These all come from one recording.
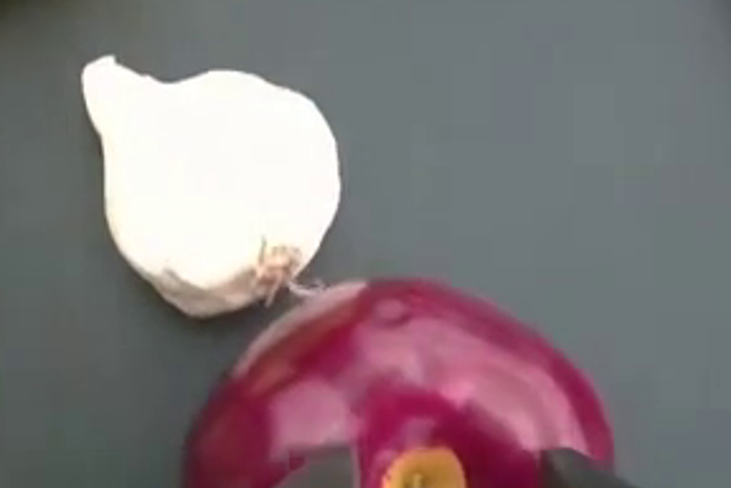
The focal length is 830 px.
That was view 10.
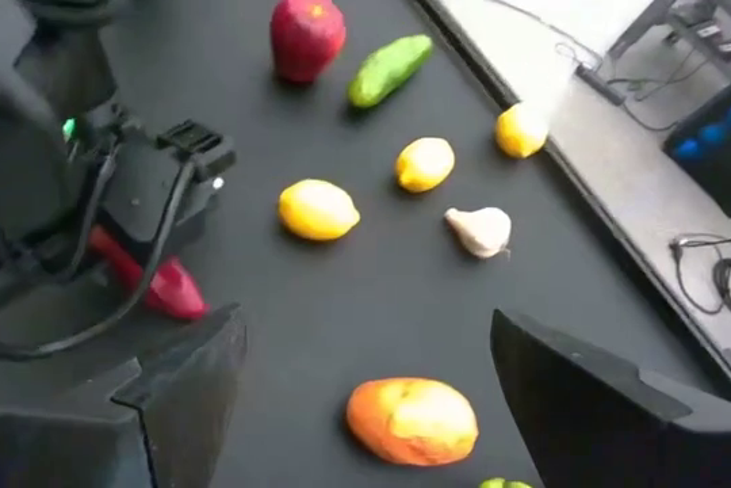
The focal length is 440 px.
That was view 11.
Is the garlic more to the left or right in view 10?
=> Left
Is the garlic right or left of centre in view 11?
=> Right
